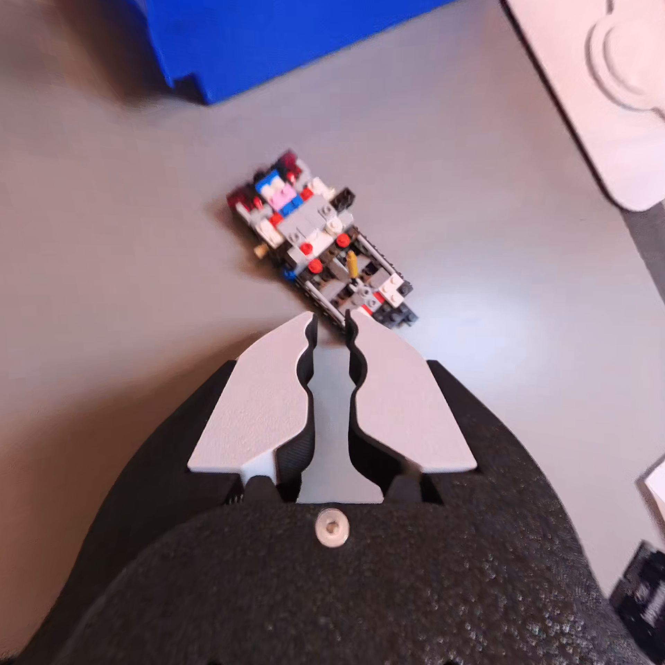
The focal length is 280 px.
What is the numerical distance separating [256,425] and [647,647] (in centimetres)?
29.1

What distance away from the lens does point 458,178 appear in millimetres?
205

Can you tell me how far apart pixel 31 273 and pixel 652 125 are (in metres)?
0.468

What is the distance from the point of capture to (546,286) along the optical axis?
0.688ft

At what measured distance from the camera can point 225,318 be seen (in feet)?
0.549

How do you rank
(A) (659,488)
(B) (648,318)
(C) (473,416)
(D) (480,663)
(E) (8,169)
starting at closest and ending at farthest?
1. (D) (480,663)
2. (C) (473,416)
3. (E) (8,169)
4. (A) (659,488)
5. (B) (648,318)

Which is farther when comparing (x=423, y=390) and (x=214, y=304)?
(x=214, y=304)

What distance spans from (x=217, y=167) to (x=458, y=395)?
0.187 meters

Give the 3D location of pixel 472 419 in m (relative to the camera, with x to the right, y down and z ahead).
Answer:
(0.038, 0.023, 0.075)

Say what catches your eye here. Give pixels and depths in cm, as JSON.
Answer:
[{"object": "grey table", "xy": [144, 251], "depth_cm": 16.2}, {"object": "small multicoloured brick model", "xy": [316, 248], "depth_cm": 16.2}]

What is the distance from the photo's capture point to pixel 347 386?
17.6 centimetres

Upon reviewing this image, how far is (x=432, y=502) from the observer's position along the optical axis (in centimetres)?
6.1

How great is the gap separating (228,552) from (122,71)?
254 mm

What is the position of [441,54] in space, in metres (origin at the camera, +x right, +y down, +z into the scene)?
(0.082, -0.210, 0.211)

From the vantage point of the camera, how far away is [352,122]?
0.193m

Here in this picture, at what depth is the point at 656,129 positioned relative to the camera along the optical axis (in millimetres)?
240

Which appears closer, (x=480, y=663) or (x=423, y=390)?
(x=480, y=663)

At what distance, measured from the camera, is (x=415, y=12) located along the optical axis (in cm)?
20.4
